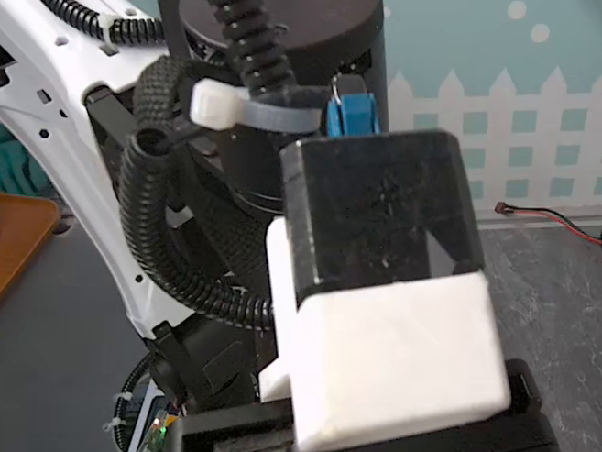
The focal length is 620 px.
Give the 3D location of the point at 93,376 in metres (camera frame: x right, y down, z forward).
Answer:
(-0.199, 0.143, 0.668)

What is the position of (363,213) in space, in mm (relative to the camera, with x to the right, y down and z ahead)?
(11, -2, 104)

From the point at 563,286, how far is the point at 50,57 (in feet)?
1.746

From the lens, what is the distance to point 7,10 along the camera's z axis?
1.161ft

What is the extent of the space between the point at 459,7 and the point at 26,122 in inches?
16.99

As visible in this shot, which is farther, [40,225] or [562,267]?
[40,225]

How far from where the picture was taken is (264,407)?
16.9 cm

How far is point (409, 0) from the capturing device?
65.6 cm

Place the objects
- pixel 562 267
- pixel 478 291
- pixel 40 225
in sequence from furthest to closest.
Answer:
1. pixel 40 225
2. pixel 562 267
3. pixel 478 291

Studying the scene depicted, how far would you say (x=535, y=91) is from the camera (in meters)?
0.701

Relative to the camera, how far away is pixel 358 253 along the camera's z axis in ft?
0.332

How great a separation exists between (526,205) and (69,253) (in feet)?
1.903

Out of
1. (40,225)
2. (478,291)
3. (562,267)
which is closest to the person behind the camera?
(478,291)

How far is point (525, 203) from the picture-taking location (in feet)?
2.651

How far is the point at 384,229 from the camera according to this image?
0.102 meters

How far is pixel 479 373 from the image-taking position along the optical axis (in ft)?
0.309

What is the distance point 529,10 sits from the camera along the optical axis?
0.642m

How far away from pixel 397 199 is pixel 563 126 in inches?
27.65

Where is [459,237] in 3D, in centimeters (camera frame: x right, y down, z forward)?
(2.7, 0.2, 10.1)

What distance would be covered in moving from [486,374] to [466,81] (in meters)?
0.659

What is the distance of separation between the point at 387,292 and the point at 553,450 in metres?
0.087
